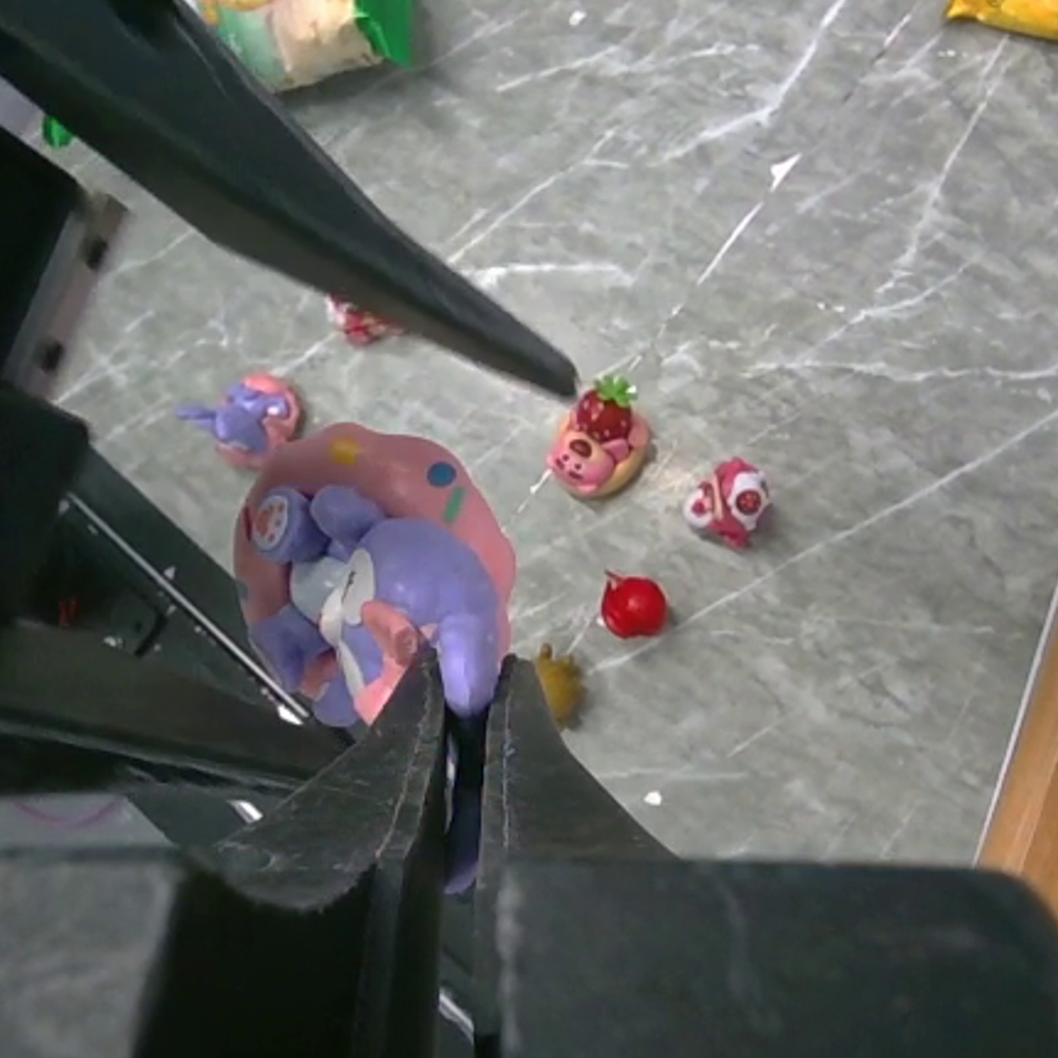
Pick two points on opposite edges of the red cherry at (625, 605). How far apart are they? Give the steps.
Physical span ~ 3.5 cm
Endpoints: (602, 605), (666, 605)
Span in the image = 666 - 602 = 64 px
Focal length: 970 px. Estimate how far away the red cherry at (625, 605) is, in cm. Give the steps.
Depth = focal length * physical span / span in the image = 970 * 3.5 / 64 = 53.0 cm
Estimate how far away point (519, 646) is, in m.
0.590
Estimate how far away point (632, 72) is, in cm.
61.8
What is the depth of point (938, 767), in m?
0.522
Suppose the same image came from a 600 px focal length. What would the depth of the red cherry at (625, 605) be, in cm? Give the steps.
Depth = focal length * physical span / span in the image = 600 * 3.5 / 64 = 32.8 cm
